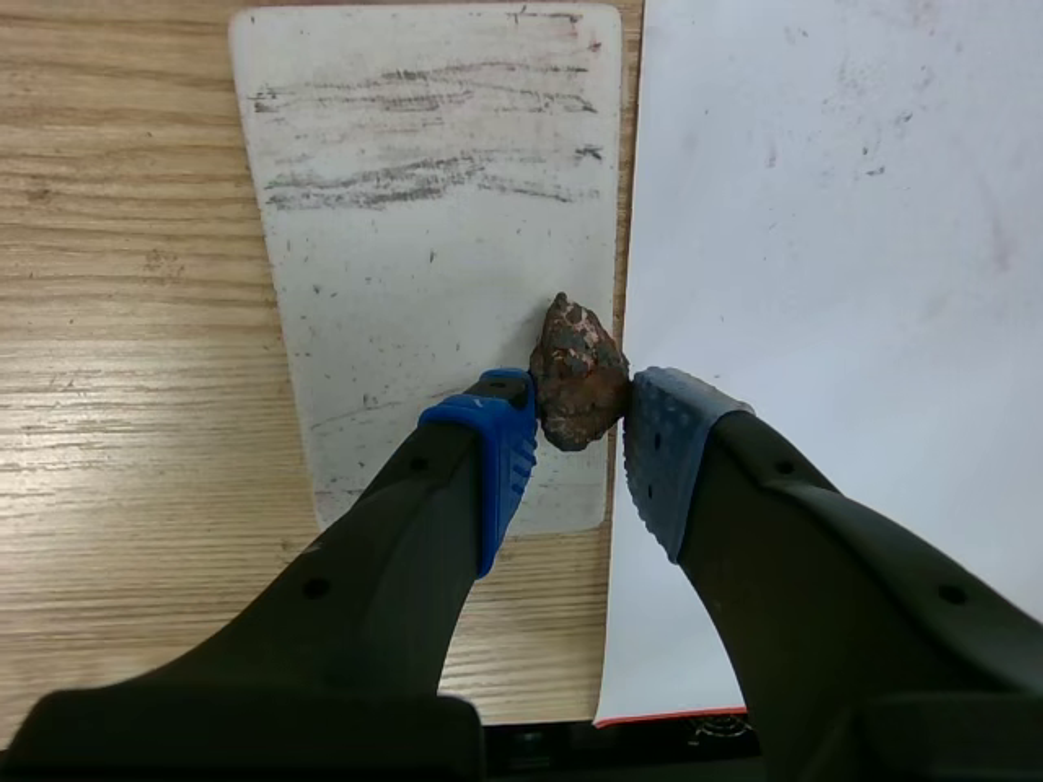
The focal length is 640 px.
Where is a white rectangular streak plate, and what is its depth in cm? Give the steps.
Location: (434, 308)
Edges: (273, 269), (615, 257)
Span in pixels = √((615 − 273)² + (269 − 257)²) = 342 px
Real span ≈ 5.9 cm
Distance from the camera = focal length × real span / span in pixels = 640 × 5.9 / 342 = 11.0 cm
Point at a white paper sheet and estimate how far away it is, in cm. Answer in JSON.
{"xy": [846, 246], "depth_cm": 12.5}
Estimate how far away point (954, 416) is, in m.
0.145
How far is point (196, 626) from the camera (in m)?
0.158
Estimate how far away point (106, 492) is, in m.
0.139
